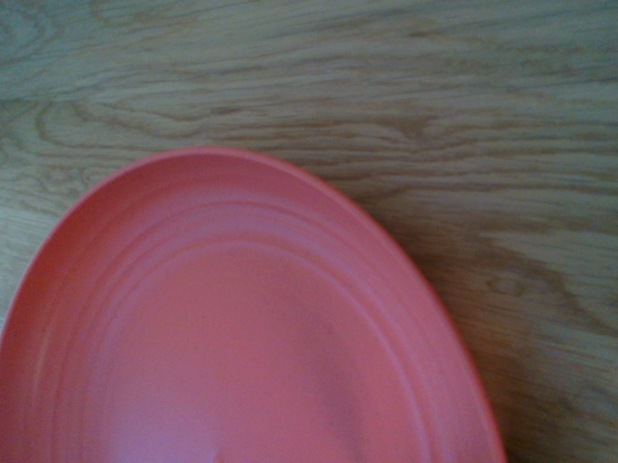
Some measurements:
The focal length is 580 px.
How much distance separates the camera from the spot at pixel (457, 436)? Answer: 14.3 cm
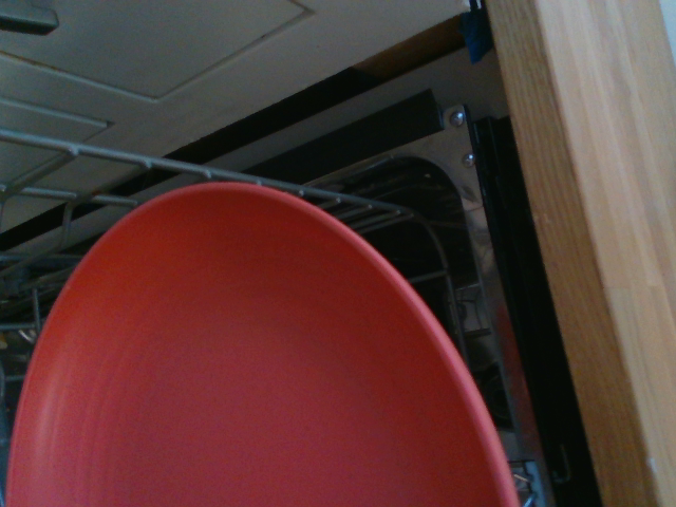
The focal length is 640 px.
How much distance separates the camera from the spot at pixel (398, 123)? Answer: 43.0 cm
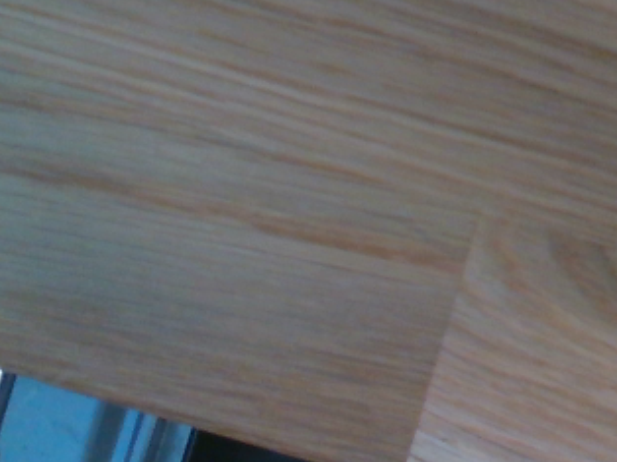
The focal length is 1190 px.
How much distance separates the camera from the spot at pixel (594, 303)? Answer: 23.3 cm
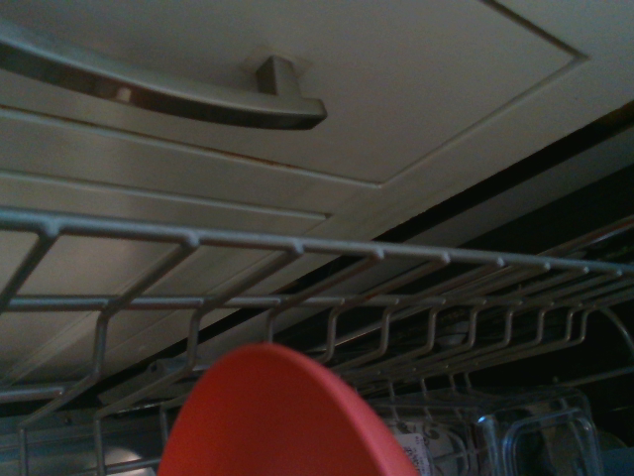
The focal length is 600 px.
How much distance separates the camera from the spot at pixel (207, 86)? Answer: 19.3 cm
